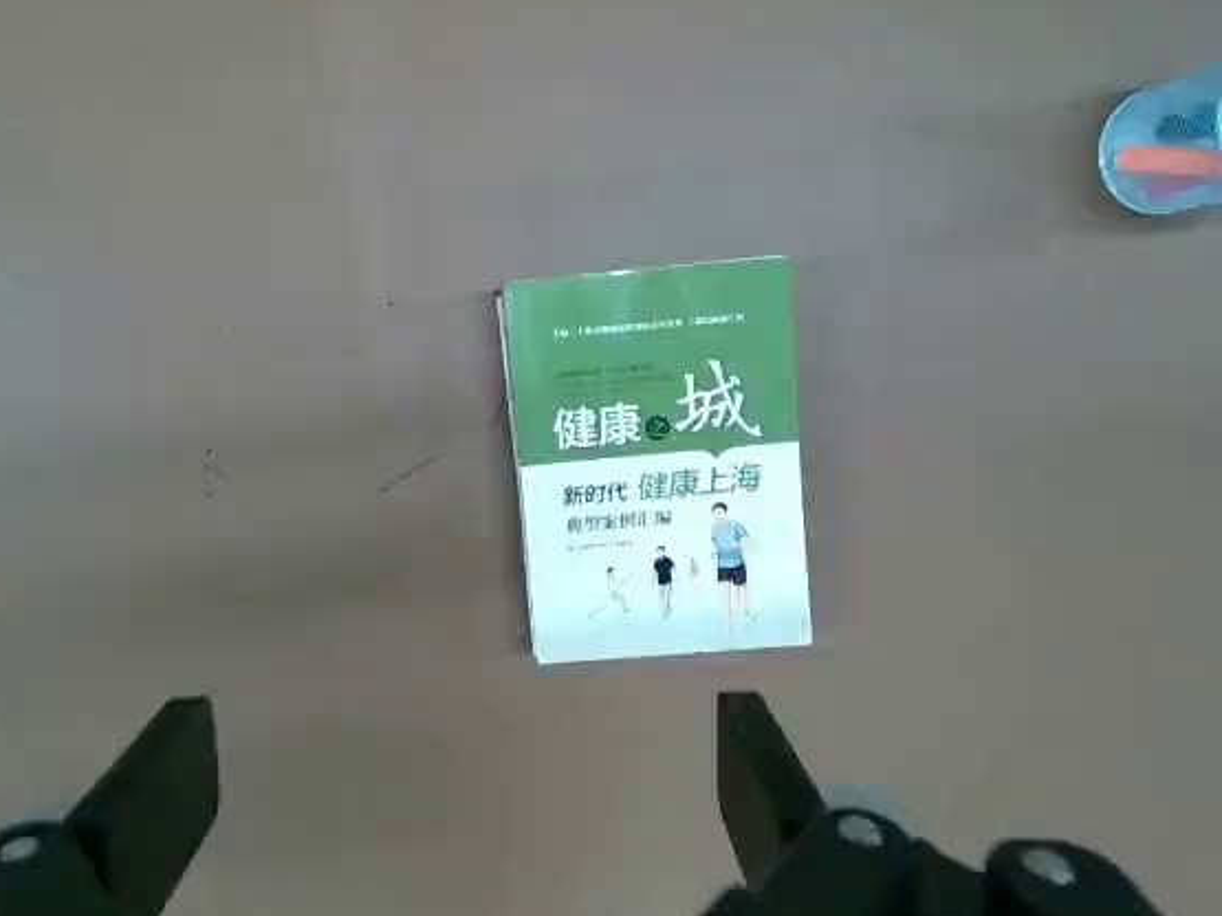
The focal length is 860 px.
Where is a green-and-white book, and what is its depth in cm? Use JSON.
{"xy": [652, 459], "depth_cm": 52.1}
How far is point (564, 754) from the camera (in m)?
0.579
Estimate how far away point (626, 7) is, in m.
0.540
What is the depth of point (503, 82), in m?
0.543
